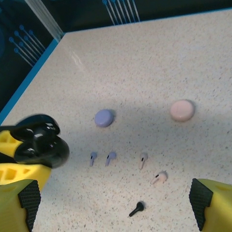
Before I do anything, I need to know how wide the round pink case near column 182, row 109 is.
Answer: 1.9 inches
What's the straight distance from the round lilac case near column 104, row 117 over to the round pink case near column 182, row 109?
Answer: 7.2 inches
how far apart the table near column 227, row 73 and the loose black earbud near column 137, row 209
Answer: 13.7 inches
